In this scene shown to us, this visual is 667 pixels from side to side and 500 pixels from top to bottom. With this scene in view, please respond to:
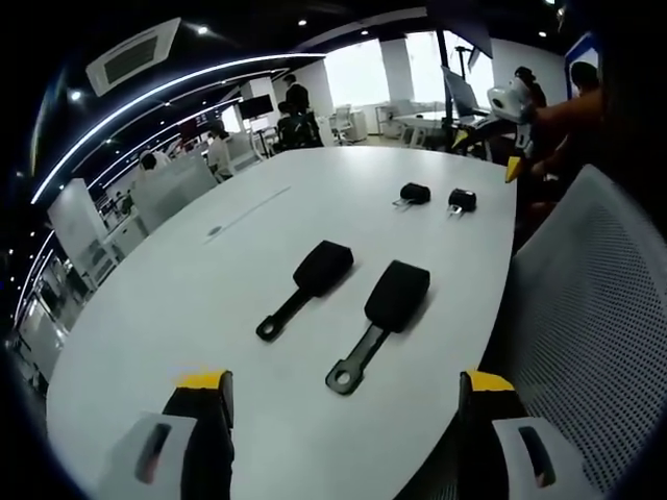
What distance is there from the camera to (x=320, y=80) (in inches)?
156.02

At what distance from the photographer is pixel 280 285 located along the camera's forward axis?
12.07 inches

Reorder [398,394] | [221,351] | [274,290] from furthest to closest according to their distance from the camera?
[274,290], [221,351], [398,394]

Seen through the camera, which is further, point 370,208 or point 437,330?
point 370,208

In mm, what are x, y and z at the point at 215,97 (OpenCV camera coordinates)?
(-3518, -4595, 3984)

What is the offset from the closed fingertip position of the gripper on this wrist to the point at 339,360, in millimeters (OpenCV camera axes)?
(-7, 39, 92)

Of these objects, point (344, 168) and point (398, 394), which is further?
point (344, 168)

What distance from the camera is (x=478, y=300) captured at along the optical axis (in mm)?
226

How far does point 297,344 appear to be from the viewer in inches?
9.20

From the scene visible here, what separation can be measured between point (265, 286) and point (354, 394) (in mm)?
200

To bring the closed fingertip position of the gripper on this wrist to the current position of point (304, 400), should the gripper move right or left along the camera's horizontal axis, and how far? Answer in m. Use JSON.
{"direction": "left", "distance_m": 0.041}

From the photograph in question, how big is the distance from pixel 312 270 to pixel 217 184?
1.017m

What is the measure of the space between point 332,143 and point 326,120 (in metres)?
0.481

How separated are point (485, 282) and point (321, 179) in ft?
1.630

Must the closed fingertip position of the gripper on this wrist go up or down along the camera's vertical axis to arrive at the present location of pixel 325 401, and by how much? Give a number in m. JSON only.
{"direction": "down", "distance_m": 0.072}

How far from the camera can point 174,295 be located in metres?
0.340

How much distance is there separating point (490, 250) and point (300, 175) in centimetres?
58.1

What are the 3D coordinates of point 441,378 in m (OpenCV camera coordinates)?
(0.093, 0.109, 0.175)

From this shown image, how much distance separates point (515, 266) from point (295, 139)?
2.970 metres

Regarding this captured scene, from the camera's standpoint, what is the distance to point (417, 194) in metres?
0.390

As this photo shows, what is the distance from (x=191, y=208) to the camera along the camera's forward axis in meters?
0.727

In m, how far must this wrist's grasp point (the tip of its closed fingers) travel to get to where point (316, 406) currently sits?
0.104

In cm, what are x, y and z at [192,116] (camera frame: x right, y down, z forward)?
(-393.6, -387.1, 375.7)

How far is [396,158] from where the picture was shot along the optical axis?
0.624 metres

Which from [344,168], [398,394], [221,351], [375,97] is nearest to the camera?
[398,394]

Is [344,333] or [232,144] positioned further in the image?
[232,144]

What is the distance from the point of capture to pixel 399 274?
23.9 cm
